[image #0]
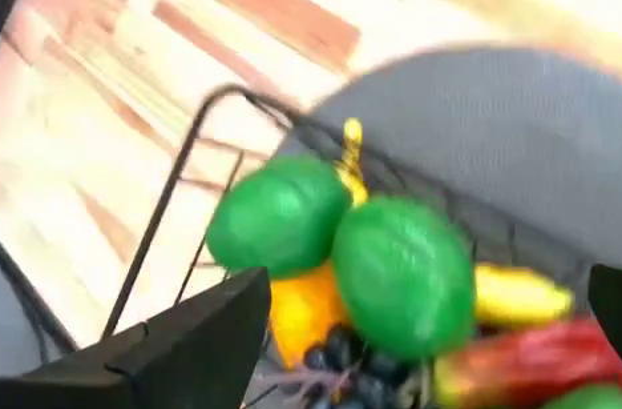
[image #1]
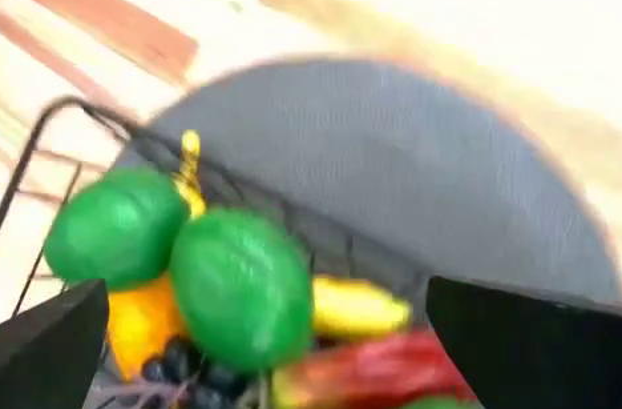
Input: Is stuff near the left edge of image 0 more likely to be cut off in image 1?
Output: Yes.
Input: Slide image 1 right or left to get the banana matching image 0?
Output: Right.
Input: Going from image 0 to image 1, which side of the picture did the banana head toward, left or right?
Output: Left.
